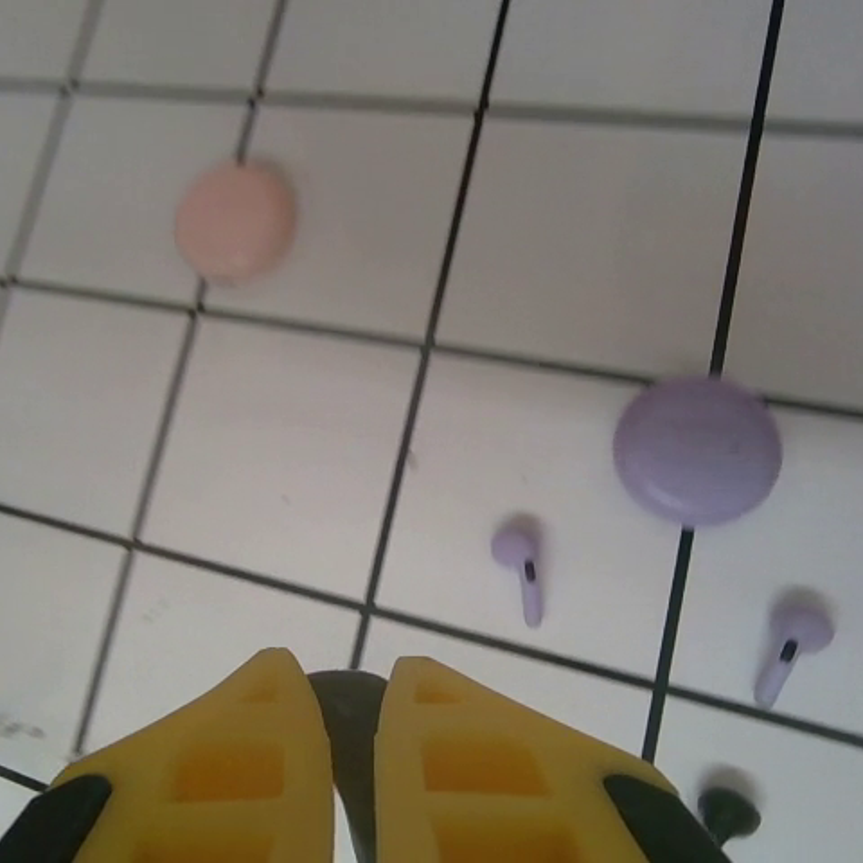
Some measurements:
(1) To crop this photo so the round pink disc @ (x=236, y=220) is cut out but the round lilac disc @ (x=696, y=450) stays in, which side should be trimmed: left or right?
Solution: left
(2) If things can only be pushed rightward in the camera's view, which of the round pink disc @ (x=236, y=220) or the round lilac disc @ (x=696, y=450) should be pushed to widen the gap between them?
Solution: the round lilac disc
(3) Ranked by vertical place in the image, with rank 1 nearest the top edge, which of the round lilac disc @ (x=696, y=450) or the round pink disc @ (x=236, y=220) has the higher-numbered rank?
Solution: the round lilac disc
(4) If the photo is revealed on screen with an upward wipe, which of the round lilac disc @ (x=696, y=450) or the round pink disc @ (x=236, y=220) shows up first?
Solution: the round lilac disc
